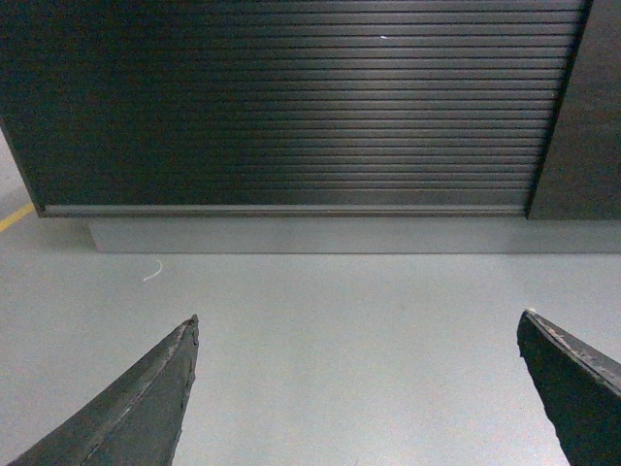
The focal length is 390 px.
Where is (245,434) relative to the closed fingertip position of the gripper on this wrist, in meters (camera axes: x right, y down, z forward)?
(-0.137, 0.322, 0.585)

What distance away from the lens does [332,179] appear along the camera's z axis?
3.311 ft

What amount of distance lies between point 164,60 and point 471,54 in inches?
27.14

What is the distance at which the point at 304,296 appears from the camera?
1.019 m

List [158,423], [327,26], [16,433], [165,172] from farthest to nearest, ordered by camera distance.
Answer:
1. [165,172]
2. [327,26]
3. [16,433]
4. [158,423]

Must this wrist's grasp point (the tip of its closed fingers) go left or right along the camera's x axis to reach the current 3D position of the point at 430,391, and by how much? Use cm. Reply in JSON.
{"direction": "right", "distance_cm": 21.3}

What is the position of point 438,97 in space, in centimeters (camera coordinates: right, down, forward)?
(28.3, -33.6, 90.7)

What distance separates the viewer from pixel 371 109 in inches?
36.38

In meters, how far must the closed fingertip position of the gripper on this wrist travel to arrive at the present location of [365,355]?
0.780

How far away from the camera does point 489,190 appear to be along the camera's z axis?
1.014 metres

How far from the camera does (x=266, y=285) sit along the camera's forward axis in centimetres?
106.2

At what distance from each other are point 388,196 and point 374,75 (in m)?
0.305

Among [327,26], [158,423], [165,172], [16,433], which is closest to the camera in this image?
[158,423]

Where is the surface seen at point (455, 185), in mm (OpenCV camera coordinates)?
(361, -143, 1011)

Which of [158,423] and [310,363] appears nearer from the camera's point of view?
[158,423]

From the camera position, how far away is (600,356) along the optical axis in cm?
9.2

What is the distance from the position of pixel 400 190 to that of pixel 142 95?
676 millimetres

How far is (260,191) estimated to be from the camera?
1031mm

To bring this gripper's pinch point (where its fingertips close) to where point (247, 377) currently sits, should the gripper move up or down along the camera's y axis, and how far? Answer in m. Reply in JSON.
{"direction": "down", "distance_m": 0.257}

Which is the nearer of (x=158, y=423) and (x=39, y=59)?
(x=158, y=423)

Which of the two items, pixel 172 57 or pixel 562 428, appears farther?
pixel 172 57

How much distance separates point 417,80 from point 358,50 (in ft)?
0.497

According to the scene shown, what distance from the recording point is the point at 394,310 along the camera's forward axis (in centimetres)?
97.0

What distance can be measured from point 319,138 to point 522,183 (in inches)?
21.17

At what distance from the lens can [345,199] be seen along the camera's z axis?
1.036 meters

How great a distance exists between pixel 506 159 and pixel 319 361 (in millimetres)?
675

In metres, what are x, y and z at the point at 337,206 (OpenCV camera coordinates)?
(0.054, -0.093, 1.047)
